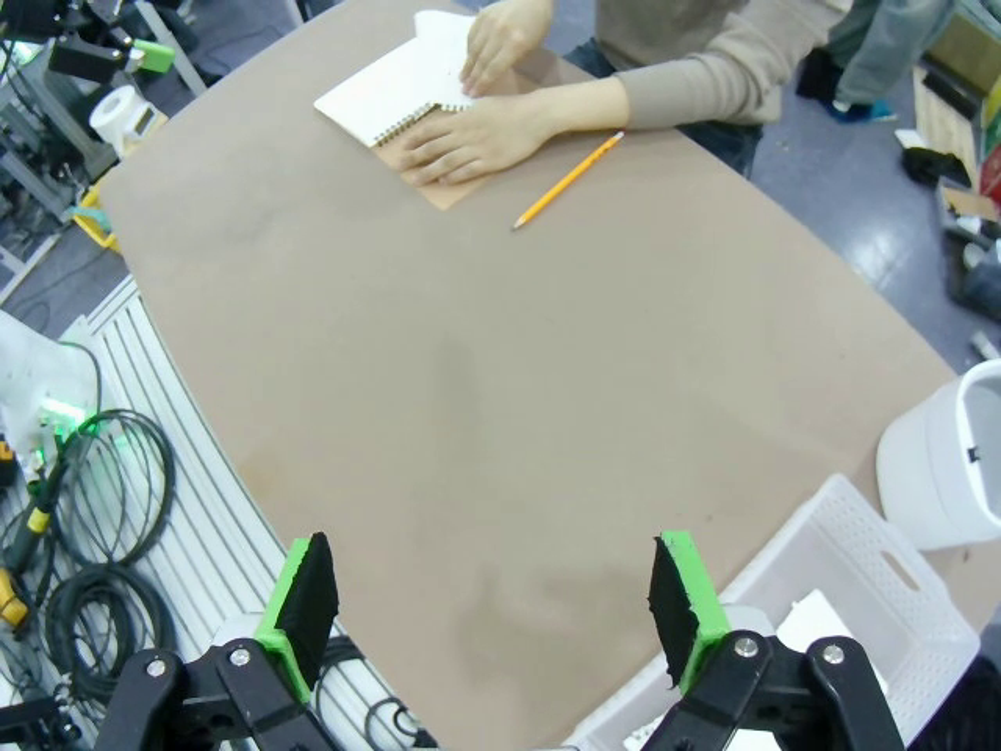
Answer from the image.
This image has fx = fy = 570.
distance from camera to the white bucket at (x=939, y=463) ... 332mm
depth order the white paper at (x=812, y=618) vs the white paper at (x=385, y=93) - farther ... The white paper at (x=385, y=93)
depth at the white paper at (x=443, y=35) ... 683mm
